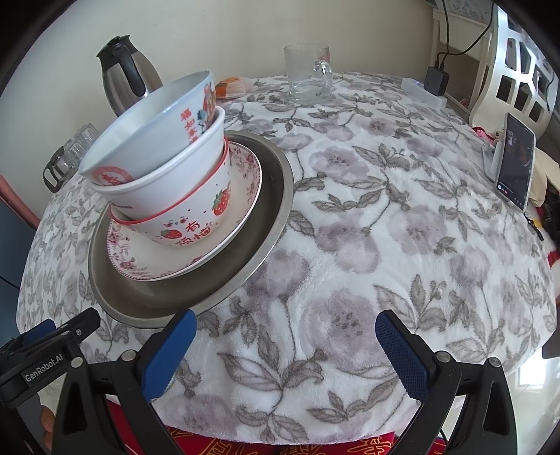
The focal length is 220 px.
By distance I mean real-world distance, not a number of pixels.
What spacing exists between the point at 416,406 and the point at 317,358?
0.350 ft

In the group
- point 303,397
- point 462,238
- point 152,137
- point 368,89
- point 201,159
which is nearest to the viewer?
point 152,137

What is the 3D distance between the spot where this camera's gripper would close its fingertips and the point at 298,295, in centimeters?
5.5

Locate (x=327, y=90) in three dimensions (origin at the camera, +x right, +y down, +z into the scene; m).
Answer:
(0.078, -0.281, 0.306)

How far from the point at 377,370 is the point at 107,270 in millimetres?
272

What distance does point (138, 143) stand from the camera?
78 mm

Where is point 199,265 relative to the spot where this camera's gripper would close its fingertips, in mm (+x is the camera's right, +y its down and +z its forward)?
(-61, -24, 14)

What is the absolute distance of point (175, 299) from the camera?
163mm

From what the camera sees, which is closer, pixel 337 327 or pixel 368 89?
pixel 337 327

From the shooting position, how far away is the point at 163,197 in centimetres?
11.2

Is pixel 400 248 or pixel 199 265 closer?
pixel 199 265

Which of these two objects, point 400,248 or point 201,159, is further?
point 400,248

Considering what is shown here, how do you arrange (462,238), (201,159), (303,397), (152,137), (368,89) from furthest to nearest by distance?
(368,89) > (462,238) > (303,397) > (201,159) > (152,137)

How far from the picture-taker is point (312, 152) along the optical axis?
26.6 centimetres

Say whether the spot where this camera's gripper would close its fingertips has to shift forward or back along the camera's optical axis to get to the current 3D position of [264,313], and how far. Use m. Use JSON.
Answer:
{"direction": "forward", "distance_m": 0.051}

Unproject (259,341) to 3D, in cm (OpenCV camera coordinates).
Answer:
(-2.1, 8.0, 17.0)

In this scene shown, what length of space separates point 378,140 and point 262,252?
25.3 centimetres

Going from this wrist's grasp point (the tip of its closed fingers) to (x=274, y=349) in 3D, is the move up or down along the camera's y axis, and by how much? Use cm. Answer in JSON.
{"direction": "down", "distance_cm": 4.9}

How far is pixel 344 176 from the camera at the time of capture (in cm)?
23.9

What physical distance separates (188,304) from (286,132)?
10.69 inches

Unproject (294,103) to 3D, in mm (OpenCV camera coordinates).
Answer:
(20, -268, 336)

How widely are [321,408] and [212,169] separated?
0.200m

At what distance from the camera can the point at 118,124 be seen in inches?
4.77

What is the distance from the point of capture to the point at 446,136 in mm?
266

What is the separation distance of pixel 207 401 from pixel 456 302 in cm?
25.3

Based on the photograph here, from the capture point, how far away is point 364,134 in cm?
27.4

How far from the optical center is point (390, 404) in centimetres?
12.8
